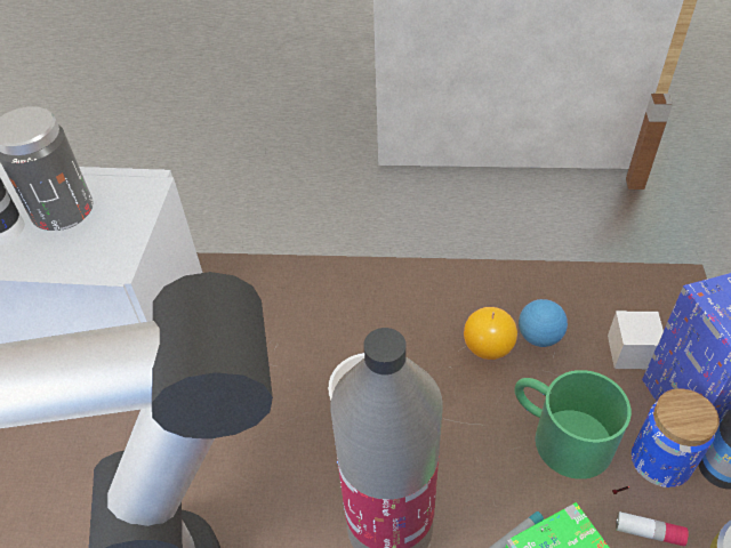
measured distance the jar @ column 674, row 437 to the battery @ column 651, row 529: 10 centimeters
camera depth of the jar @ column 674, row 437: 70 centimeters
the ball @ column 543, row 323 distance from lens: 85 centimeters
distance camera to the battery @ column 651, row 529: 72 centimeters
